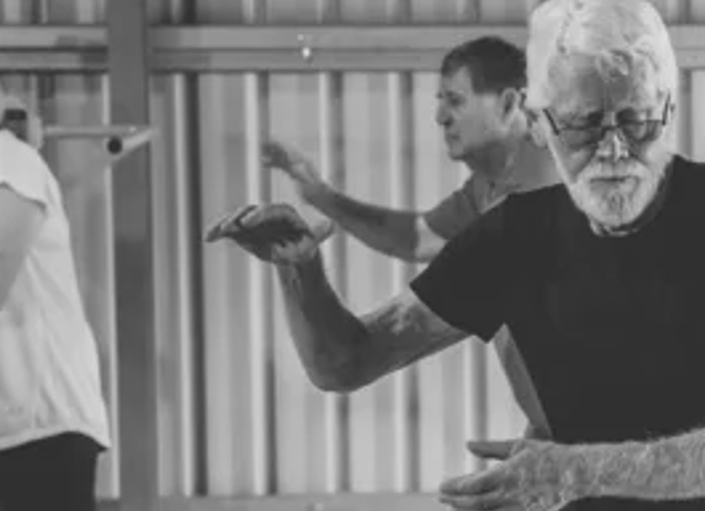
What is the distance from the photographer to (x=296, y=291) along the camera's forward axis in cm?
203

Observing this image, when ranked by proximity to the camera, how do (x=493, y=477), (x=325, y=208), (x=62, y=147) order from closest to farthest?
(x=493, y=477), (x=325, y=208), (x=62, y=147)

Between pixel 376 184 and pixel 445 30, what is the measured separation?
535mm

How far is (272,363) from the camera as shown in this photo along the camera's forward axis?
536 centimetres

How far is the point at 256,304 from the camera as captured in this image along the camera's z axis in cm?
536

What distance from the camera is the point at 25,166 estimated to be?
3295 mm

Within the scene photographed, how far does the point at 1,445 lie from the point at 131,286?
191 centimetres

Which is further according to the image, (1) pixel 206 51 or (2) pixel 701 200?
(1) pixel 206 51

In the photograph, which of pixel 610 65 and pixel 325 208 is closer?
pixel 610 65

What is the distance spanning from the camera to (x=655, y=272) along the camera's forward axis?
6.04ft

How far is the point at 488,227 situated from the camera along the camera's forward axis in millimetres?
2044

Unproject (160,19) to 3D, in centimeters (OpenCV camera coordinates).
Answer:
(-61, -75, 536)

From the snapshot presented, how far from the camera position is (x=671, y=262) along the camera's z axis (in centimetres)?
184

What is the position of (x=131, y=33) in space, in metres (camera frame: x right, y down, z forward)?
(-0.67, -0.68, 5.15)

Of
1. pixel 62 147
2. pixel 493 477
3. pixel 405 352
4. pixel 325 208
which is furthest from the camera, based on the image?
pixel 62 147

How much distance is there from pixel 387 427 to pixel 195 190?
38.5 inches

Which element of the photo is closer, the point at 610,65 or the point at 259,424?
the point at 610,65

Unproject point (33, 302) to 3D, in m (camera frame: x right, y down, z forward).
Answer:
(-0.64, 0.09, 3.37)

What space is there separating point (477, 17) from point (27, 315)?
7.93 ft

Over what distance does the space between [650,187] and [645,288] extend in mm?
114

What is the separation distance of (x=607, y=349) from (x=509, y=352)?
4.46 feet

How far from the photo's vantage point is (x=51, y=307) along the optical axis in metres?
3.40

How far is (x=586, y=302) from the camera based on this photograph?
74.1 inches
